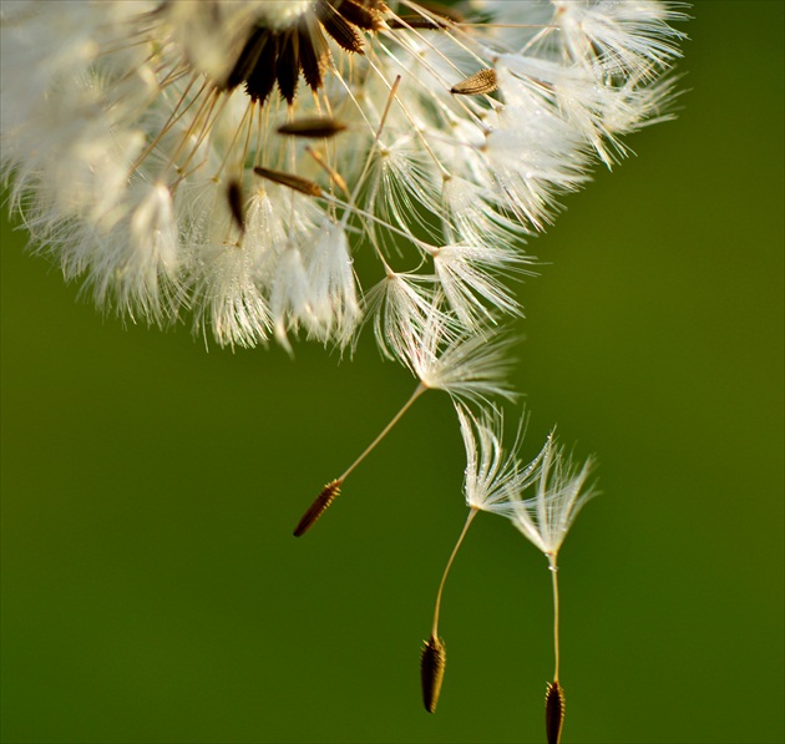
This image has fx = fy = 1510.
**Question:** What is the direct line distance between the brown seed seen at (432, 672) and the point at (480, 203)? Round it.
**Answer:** about 2 centimetres

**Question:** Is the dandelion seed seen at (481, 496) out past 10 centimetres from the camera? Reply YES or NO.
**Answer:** NO

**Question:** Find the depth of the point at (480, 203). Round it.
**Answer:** about 7 centimetres

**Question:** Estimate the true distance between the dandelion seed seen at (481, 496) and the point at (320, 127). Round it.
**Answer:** about 2 centimetres

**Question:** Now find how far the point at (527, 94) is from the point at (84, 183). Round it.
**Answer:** about 2 centimetres

